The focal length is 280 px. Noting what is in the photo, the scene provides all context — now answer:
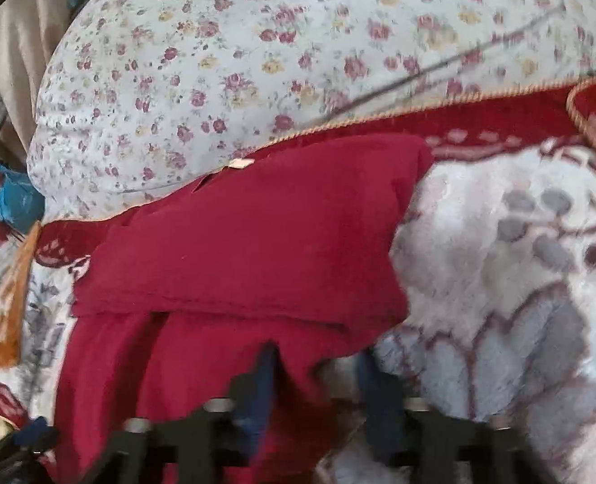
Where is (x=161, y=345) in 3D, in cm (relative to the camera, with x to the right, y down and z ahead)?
(-8.4, 6.0, 14.5)

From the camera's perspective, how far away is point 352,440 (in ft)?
0.301

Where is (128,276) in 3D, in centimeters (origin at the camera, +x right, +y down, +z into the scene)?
(-13.0, 2.2, 18.4)

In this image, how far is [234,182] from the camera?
19.3 centimetres

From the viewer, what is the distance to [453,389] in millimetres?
89

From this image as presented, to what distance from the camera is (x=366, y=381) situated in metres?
0.088

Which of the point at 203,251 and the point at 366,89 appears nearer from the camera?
the point at 203,251

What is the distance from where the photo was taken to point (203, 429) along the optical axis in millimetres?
60

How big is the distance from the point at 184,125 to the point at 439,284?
1.310 feet

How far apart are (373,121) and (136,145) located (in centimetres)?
38.6

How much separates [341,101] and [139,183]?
0.372 metres

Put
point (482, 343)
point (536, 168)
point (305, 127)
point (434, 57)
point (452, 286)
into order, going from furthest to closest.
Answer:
point (305, 127) → point (434, 57) → point (536, 168) → point (452, 286) → point (482, 343)

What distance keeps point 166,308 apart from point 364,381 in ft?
0.418

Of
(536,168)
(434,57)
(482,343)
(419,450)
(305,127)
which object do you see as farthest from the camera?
(305,127)

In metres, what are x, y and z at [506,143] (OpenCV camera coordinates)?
(0.185, -0.098, 0.188)

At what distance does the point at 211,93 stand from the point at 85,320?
32.3cm

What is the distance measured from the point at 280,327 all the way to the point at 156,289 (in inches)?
3.77

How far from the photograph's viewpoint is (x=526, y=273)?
0.104 metres

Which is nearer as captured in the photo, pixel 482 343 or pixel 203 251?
pixel 482 343

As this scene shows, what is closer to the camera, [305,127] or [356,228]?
[356,228]

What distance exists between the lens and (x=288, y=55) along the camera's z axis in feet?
0.964

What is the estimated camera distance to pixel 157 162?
0.412m

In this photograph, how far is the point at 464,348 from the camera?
9.8cm
